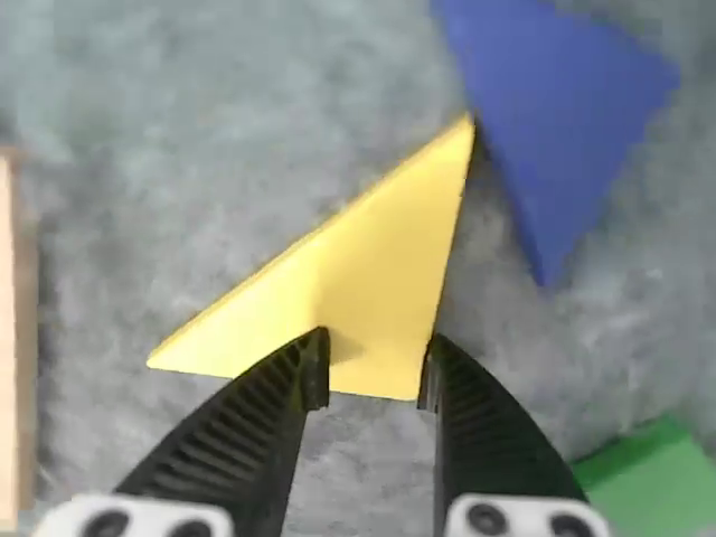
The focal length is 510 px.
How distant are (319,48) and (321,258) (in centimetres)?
4.1

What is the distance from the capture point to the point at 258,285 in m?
0.112

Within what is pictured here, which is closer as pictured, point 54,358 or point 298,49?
point 298,49

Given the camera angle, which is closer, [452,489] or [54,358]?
[452,489]

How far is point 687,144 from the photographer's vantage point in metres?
0.098

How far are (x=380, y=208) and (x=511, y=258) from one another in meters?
0.033

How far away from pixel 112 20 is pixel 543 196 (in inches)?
3.37

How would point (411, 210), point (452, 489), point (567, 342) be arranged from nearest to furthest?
point (452, 489) → point (411, 210) → point (567, 342)

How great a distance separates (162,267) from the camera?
0.118m

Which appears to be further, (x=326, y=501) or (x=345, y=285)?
(x=326, y=501)

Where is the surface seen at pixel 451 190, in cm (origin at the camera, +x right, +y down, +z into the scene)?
(1.9, -1.4, 9.7)

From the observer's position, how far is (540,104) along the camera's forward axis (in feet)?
0.290

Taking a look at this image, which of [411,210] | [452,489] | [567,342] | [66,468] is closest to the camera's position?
[452,489]

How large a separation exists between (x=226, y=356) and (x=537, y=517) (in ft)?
0.250

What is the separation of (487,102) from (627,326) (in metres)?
0.065

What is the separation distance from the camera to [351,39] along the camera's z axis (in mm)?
93

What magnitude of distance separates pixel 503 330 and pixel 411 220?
0.130 feet

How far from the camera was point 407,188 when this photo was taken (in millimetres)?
97

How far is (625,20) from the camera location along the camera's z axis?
8.9 centimetres

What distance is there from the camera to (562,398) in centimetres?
12.9

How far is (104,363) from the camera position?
132 millimetres

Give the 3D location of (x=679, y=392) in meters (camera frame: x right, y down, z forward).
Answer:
(0.081, 0.032, 0.126)

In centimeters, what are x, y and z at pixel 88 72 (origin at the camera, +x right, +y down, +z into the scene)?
(-5.0, -3.6, 9.7)
